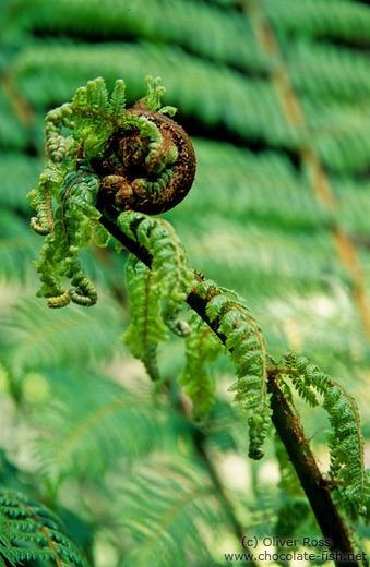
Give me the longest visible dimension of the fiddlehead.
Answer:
Around 104 mm.
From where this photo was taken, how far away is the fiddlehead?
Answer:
Around 384 mm.
